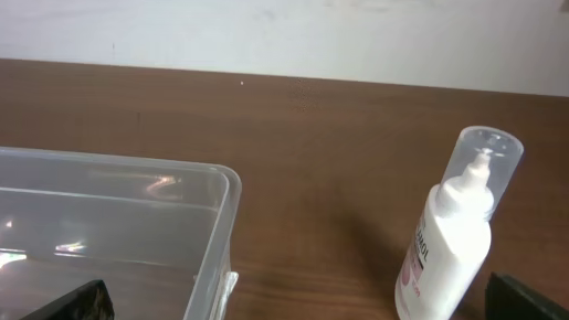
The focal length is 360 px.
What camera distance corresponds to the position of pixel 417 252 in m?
0.22

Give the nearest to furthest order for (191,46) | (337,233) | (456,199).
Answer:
(456,199)
(337,233)
(191,46)

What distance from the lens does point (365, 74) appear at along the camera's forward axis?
0.60m

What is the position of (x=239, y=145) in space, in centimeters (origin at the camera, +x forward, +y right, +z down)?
(43.6, -5.5, -1.8)

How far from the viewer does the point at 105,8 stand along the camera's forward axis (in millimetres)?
577

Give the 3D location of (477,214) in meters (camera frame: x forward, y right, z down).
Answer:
(0.187, 0.102, 0.029)

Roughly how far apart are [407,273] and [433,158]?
0.23 m

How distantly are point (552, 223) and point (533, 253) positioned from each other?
5.6 centimetres

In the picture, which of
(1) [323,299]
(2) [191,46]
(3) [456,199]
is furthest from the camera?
(2) [191,46]

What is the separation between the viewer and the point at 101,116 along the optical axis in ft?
1.58

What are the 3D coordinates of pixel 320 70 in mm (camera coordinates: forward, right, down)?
(604, 61, -150)

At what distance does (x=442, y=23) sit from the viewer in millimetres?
546

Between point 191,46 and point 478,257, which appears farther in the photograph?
point 191,46

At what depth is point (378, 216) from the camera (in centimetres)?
34.0

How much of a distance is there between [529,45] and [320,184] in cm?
43.2

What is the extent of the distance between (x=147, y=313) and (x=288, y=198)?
0.17 m

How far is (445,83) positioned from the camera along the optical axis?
0.60 meters

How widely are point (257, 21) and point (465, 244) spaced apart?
18.98 inches

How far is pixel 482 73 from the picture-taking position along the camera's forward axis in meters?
0.58

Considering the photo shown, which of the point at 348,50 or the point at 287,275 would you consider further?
the point at 348,50

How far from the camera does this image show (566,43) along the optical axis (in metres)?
0.55

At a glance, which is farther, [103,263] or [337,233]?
[337,233]

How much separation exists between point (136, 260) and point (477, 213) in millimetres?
246
